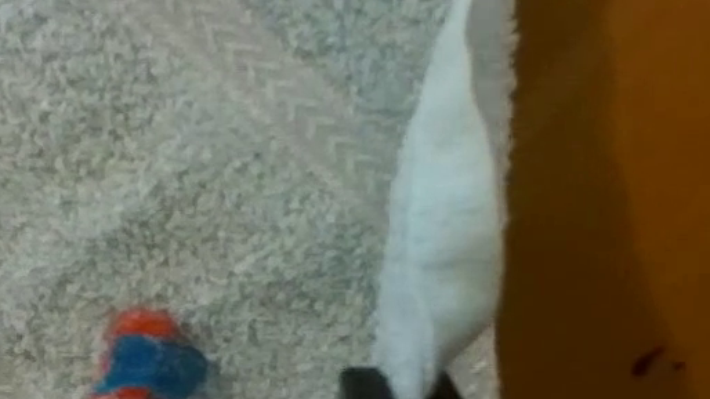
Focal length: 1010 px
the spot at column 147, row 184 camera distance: 21.6 centimeters
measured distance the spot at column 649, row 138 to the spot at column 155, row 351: 11.2 centimeters
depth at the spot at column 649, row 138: 22.1 centimeters
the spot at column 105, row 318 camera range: 22.0 centimeters
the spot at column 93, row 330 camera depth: 22.0 centimeters
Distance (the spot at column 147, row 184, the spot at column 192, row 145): 1.3 centimeters
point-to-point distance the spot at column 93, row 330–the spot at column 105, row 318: 0.4 centimeters
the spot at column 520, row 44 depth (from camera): 21.8 centimeters
